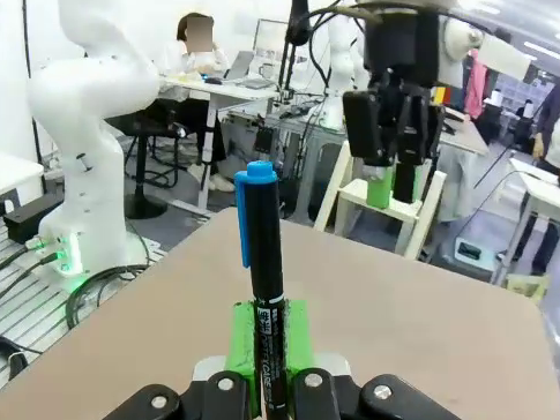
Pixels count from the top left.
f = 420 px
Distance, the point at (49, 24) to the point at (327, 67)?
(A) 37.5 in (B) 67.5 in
(B) 67.5 in
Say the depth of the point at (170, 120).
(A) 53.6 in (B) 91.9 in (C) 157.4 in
(B) 91.9 in
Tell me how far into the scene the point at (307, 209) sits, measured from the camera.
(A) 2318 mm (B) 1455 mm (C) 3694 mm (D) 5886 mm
(A) 2318 mm
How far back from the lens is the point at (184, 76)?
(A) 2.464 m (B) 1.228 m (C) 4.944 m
(A) 2.464 m
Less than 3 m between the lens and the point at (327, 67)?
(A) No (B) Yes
(B) Yes
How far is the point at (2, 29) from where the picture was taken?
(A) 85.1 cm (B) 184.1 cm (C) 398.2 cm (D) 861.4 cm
(B) 184.1 cm
